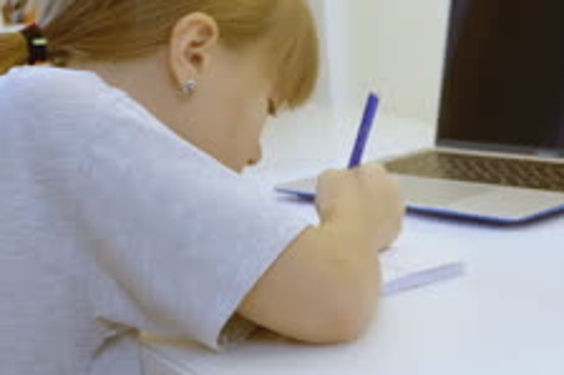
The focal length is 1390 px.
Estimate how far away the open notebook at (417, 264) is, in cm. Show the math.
Edges: (381, 284), (464, 264)
Physical size ≈ 6.5 cm
Size in pixels = sqrt((464 - 381)^2 + (284 - 264)^2) = 85 px
Distance from the camera = focal length * physical size / size in pixels = 1390 * 6.5 / 85 = 106.3 cm
